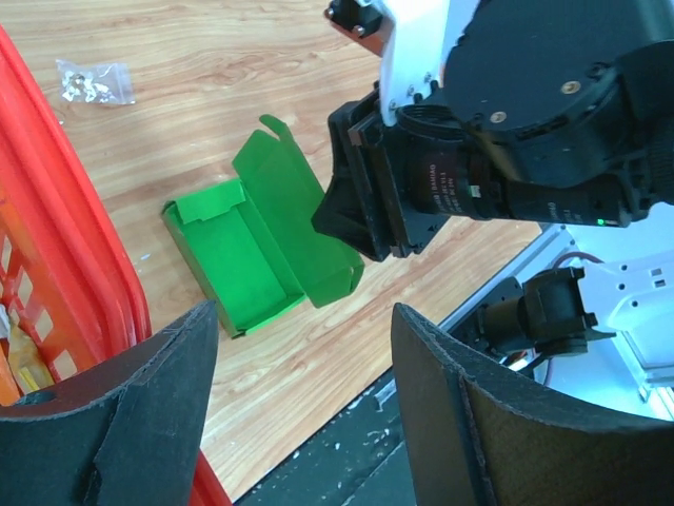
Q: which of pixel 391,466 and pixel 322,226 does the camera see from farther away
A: pixel 391,466
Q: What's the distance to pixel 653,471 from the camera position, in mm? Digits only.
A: 43
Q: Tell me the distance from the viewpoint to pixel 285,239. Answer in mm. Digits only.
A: 416
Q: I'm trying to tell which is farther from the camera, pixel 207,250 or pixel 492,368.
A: pixel 207,250
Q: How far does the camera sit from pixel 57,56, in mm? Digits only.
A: 392
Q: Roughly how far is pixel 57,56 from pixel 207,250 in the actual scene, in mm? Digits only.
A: 220
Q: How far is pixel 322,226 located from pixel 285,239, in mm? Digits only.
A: 89
